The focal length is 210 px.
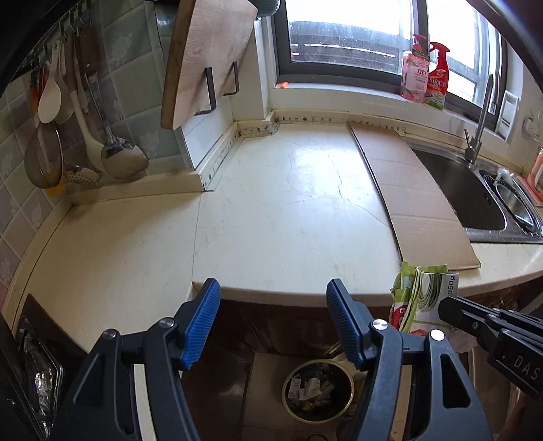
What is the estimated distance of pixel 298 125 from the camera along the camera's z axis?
558mm

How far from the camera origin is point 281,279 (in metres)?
0.24

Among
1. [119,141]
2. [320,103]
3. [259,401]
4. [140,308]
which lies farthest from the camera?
[259,401]

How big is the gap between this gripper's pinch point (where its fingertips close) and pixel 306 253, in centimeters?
14.1

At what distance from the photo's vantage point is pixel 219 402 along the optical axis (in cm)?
36.6

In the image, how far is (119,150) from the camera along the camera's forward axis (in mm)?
293

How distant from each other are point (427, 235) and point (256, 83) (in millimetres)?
500

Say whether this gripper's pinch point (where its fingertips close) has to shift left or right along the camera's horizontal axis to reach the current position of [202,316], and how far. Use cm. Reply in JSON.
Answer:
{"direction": "left", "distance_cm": 3.1}

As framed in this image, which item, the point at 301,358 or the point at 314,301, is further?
the point at 301,358

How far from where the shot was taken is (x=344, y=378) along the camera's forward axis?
1.788ft

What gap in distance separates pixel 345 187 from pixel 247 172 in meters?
0.19

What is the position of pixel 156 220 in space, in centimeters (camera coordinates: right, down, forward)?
(-20.2, -1.6, 33.2)

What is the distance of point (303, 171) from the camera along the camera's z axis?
0.39 m

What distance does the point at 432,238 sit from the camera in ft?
0.81

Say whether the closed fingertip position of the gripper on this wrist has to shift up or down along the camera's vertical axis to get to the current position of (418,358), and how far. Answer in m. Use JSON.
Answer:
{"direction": "down", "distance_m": 0.017}

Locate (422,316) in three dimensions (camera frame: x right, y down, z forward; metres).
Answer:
(0.116, 0.067, 0.119)

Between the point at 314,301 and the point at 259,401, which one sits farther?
the point at 259,401

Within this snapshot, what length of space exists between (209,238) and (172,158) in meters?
0.17

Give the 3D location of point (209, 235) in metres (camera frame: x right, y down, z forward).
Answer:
(-0.089, 0.009, 0.298)

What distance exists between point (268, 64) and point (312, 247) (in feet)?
1.77

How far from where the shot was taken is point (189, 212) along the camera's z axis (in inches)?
13.30

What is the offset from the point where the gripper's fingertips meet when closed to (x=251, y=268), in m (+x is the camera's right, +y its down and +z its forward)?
(-0.023, 0.014, 0.126)

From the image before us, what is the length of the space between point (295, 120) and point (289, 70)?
0.747 ft

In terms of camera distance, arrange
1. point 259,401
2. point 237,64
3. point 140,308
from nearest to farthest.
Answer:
point 140,308 < point 237,64 < point 259,401

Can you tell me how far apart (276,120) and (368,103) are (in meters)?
0.30

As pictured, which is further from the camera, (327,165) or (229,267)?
(327,165)

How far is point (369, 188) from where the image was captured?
34.2 cm
